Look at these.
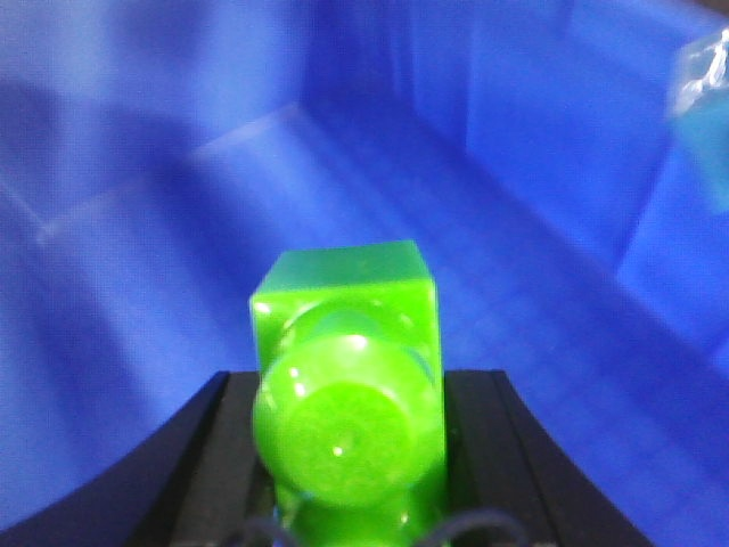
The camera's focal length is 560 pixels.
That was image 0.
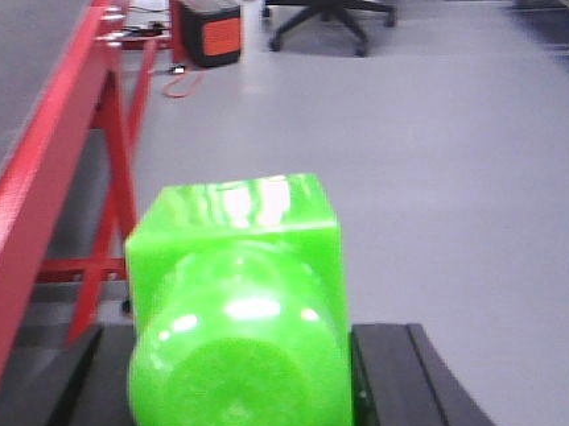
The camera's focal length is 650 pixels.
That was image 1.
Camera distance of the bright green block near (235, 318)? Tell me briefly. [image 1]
Around 8.9 centimetres.
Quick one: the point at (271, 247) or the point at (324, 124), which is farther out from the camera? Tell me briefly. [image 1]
The point at (324, 124), I'd say.
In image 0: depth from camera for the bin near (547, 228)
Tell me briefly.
Roughly 35.5 centimetres.
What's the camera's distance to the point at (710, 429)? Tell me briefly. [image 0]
About 29.2 centimetres.
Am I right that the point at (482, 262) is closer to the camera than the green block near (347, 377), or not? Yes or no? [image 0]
no
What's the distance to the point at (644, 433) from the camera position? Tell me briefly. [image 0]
Depth: 29.4 centimetres.
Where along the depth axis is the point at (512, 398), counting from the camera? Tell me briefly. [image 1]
Around 145.3 centimetres.
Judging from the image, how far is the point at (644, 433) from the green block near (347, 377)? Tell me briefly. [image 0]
approx 27.1 centimetres
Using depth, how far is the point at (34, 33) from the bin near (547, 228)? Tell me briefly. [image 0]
33.0 centimetres or so.
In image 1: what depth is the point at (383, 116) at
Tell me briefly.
Depth: 238.4 centimetres.
